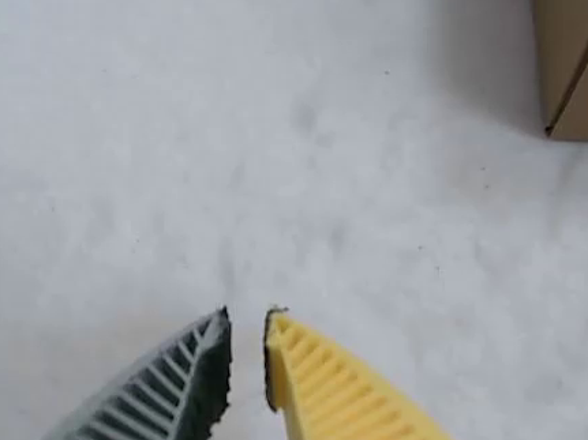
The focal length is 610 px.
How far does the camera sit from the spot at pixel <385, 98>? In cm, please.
21.9 cm

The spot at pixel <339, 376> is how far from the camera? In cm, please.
11.4 cm

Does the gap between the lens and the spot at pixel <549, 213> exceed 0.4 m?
nope

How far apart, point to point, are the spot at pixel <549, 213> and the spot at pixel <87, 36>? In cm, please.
18.3 cm

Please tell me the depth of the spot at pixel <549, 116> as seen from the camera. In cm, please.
20.3 cm

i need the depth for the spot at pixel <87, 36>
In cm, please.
24.4 cm

